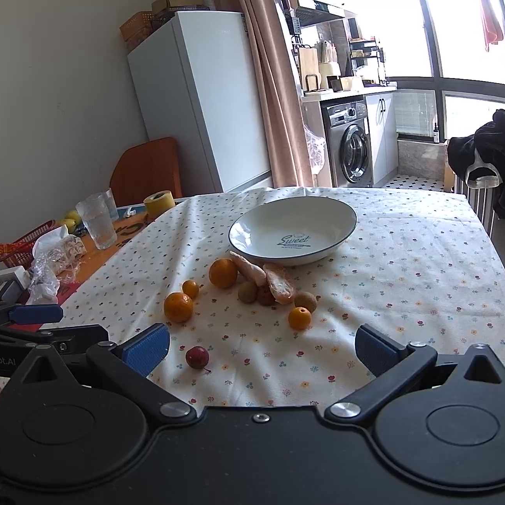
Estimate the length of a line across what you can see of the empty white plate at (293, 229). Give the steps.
Actual span: about 20.2 cm
Opposite edges: (228, 240), (356, 223)
Span in the image = sqrt((356 - 228)^2 + (240 - 223)^2) = 129 px
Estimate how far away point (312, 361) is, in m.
0.281
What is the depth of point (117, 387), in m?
0.064
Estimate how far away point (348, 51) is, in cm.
227.4
